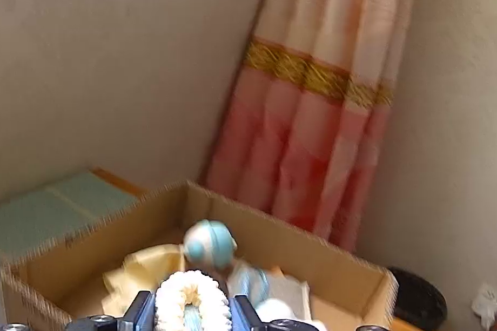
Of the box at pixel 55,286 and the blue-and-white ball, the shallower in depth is the box.
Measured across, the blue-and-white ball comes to five centimetres.
